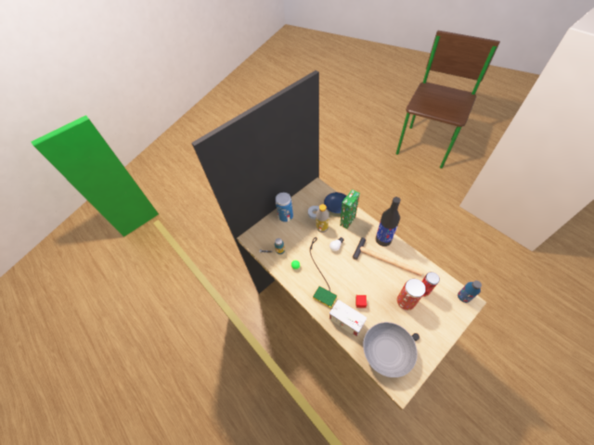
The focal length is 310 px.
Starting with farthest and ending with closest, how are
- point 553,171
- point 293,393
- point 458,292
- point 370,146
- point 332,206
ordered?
point 370,146, point 553,171, point 332,206, point 458,292, point 293,393

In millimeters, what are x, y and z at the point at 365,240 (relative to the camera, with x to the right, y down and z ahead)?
(313, 83, 1430)

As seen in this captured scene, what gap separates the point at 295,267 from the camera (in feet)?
4.475

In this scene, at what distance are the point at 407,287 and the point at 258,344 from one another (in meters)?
0.606

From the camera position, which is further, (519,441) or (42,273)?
(42,273)

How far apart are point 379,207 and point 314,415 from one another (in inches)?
74.06

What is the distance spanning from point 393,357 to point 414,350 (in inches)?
3.16

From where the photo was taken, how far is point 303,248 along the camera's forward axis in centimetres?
145.0

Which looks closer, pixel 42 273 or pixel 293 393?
pixel 293 393

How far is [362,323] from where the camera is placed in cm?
116.8

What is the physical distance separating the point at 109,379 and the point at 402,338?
172.9 cm

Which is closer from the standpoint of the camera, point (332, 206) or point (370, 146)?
point (332, 206)

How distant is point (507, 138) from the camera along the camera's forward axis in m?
1.815

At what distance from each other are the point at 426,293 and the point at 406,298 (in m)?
0.134

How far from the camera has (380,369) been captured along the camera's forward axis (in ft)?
3.686

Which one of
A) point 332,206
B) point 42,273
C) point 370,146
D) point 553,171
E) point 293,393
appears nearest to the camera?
point 293,393

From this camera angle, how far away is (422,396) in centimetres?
170.9

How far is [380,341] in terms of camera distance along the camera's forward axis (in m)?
1.198

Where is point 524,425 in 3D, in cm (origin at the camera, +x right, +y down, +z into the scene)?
(117.5, 105.1, 160.8)

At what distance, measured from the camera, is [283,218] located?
150.8cm

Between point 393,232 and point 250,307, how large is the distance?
1137 millimetres

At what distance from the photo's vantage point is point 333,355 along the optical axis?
1.852 meters

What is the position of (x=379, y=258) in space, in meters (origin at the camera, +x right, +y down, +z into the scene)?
(0.363, 0.158, 1.379)
